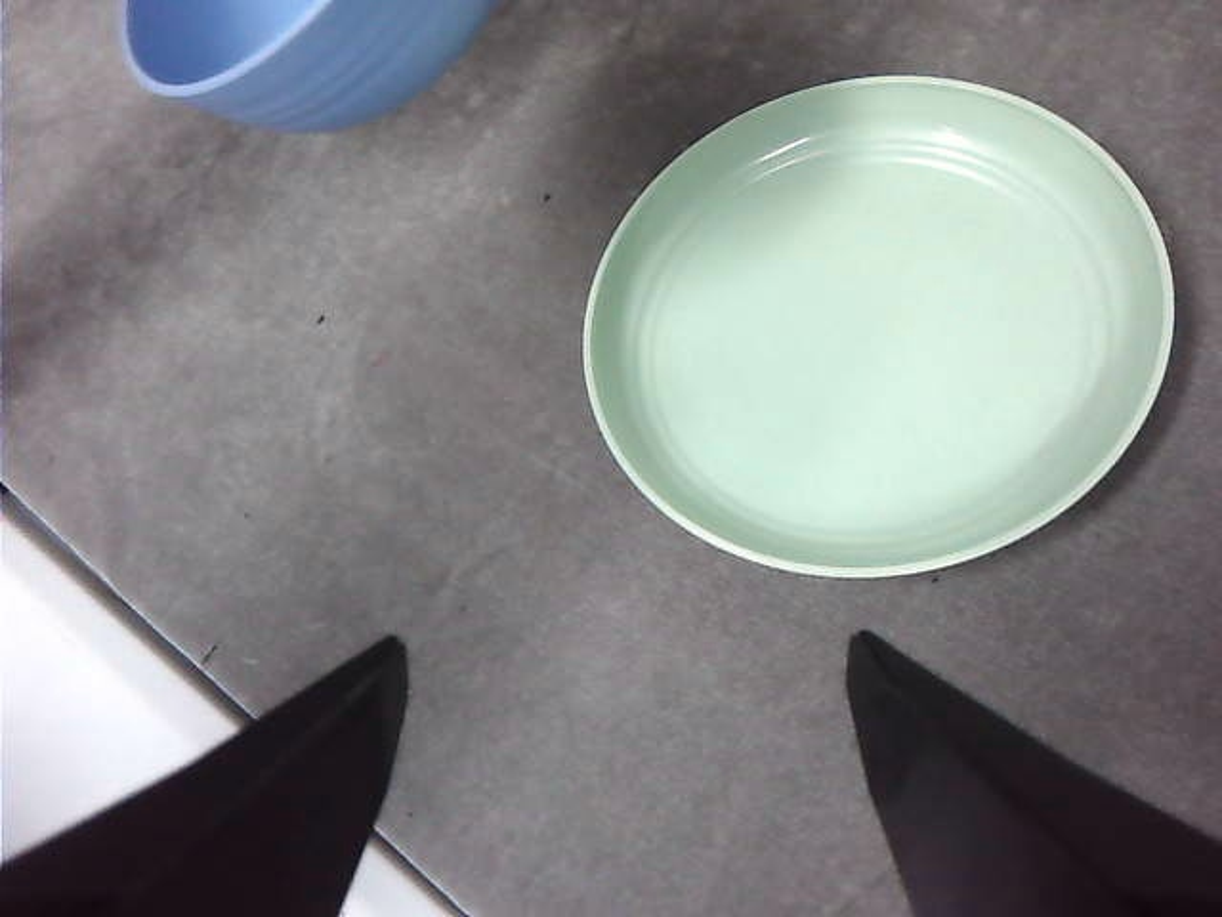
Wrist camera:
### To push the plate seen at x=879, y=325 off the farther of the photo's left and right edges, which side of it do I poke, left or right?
Right.

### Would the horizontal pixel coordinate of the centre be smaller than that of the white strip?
No.

